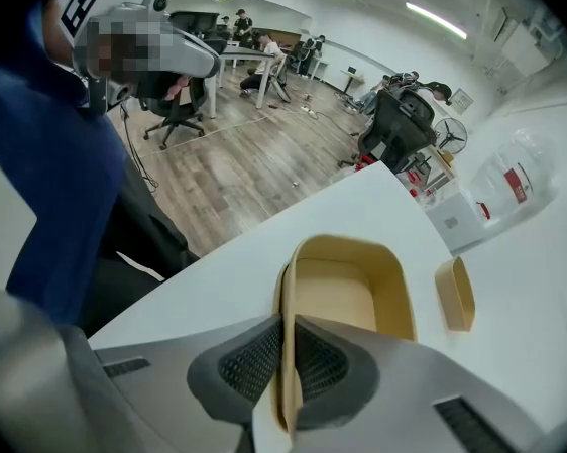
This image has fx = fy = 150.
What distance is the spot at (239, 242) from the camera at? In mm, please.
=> 172 mm.
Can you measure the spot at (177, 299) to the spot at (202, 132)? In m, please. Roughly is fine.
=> 1.79 m.
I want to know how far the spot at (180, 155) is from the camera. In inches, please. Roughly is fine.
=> 47 in.
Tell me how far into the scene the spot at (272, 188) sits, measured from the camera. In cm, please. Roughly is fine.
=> 128 cm.
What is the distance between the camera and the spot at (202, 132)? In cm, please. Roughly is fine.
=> 137 cm.
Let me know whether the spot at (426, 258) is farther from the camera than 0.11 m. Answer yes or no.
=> Yes.
